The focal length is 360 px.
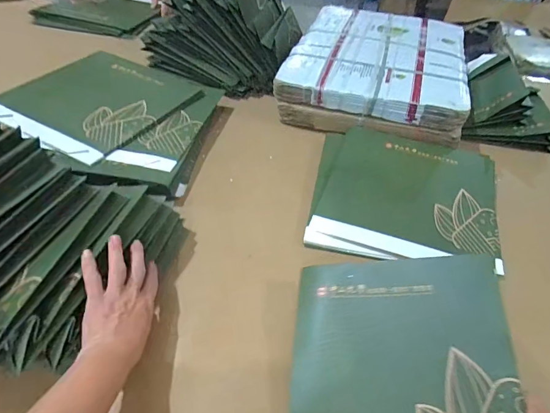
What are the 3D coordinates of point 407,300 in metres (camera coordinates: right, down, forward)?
(0.177, 0.125, 0.464)

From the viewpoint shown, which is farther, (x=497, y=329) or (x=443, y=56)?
(x=443, y=56)

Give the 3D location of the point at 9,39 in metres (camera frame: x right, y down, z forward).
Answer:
(-0.858, -0.544, 1.297)

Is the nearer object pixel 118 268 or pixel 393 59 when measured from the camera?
pixel 118 268

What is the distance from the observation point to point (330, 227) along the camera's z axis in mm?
645

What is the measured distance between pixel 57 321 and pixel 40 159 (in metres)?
0.217

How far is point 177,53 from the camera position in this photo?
96.9 centimetres

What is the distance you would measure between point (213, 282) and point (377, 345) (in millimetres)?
273

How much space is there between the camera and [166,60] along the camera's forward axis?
1005mm

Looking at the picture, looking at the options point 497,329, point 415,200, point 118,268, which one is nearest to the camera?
point 497,329

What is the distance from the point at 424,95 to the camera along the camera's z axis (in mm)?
753

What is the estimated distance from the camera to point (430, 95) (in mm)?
750

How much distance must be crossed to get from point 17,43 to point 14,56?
0.042 metres

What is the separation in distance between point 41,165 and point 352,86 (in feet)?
1.928

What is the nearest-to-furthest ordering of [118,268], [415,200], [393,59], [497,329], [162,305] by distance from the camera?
[497,329], [118,268], [162,305], [415,200], [393,59]

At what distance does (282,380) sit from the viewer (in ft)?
1.582

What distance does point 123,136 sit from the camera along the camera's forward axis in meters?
0.752

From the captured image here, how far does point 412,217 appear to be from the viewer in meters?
0.664

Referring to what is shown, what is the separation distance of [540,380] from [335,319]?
0.314m

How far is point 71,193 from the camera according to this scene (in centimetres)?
52.6

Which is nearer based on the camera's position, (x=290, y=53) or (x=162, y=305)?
(x=162, y=305)

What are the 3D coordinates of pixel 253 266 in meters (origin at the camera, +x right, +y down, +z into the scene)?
(-0.032, 0.100, 0.614)

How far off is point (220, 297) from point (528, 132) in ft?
2.583
